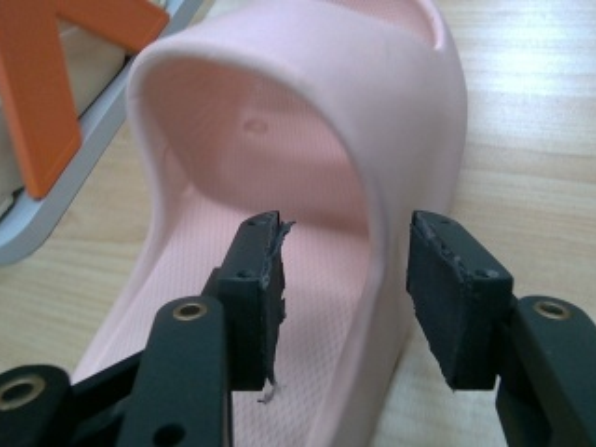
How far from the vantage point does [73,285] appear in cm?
18.1

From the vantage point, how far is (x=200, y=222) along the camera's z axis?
0.569ft

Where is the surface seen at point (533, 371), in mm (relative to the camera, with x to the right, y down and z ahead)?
(35, 22, 59)

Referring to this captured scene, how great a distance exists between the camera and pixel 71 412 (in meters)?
0.059

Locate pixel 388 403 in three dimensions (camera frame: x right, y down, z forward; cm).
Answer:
(2.9, 5.7, 12.7)

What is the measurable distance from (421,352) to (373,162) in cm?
7.0

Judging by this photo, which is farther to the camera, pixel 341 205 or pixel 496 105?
pixel 496 105

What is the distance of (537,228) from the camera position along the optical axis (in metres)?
0.145

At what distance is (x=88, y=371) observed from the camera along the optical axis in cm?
14.9

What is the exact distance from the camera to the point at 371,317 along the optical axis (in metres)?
0.097

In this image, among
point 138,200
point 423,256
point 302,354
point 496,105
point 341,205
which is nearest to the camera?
point 423,256

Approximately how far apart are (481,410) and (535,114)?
125mm

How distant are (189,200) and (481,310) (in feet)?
0.432

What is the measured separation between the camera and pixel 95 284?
7.04 inches

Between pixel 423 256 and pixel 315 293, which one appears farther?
pixel 315 293

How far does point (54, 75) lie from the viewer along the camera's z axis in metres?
0.192

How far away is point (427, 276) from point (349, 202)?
7.3cm
